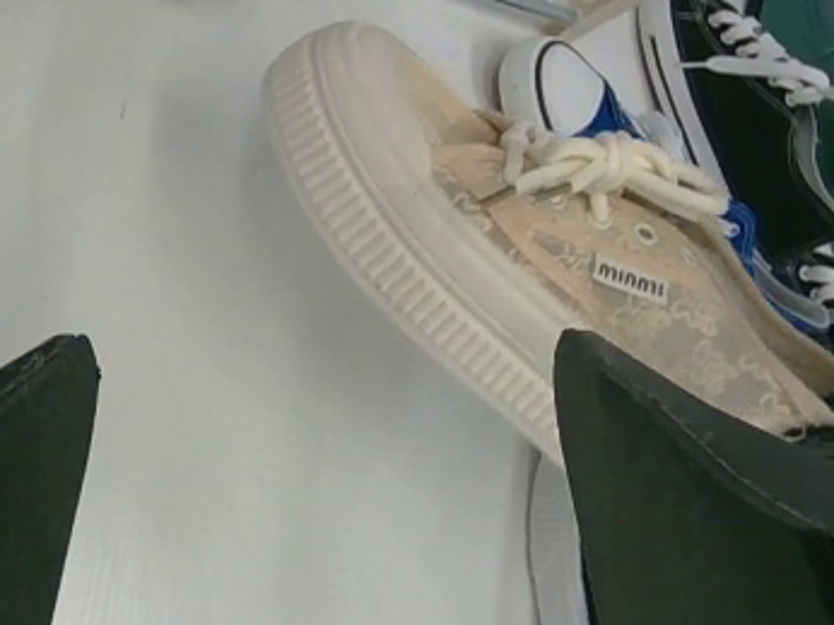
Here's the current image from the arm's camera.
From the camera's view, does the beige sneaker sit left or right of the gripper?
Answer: right
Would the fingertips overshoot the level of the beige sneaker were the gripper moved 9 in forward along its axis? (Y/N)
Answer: Y
